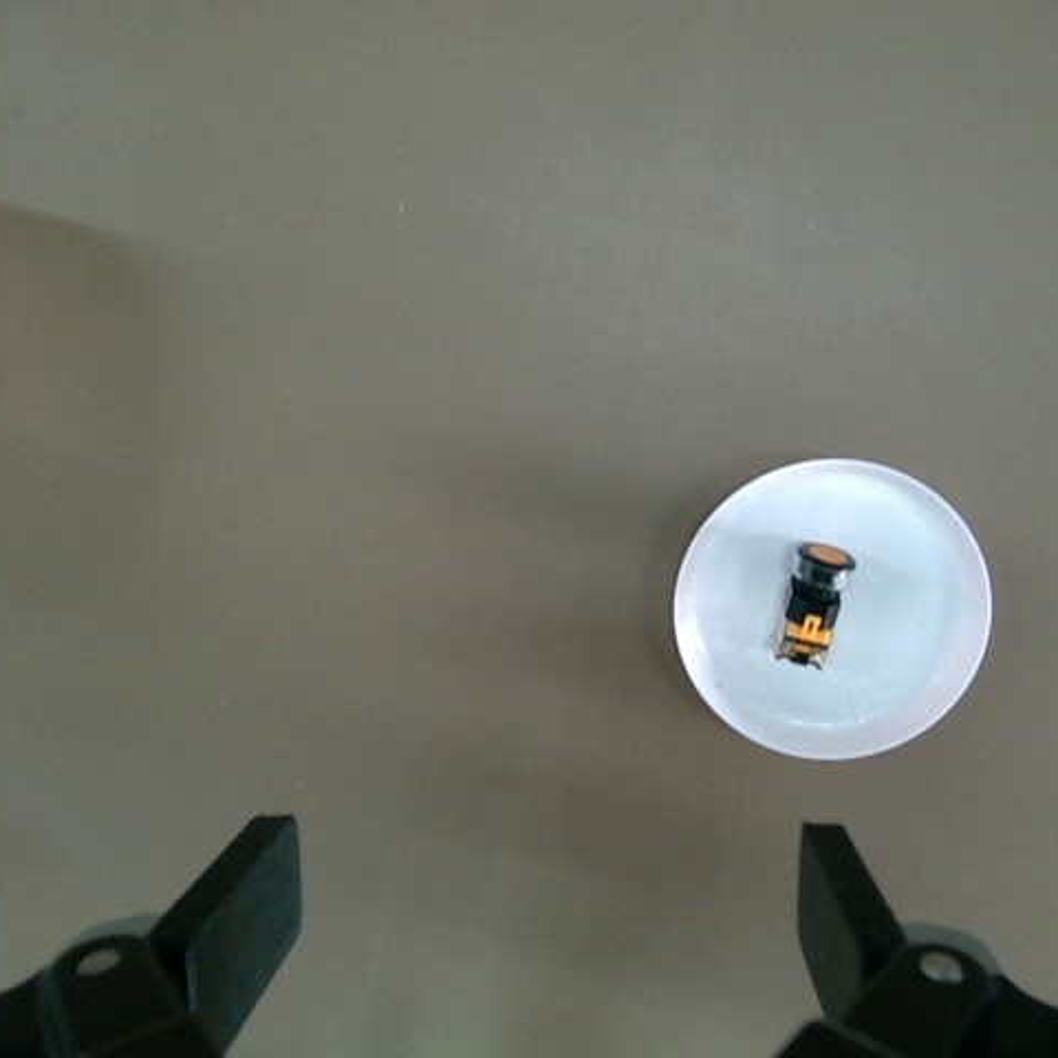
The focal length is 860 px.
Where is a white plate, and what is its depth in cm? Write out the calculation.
Pixel: (913, 618)
Endpoints: (723, 719), (943, 499)
Apparent span = sqrt((943 - 723)^2 + (719 - 499)^2) = 311 px
Actual span ≈ 18.5 cm
Depth = focal length * actual span / apparent span = 860 * 18.5 / 311 = 51.2 cm
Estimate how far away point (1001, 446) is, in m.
0.493
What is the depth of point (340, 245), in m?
0.515
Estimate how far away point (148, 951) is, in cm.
11.1
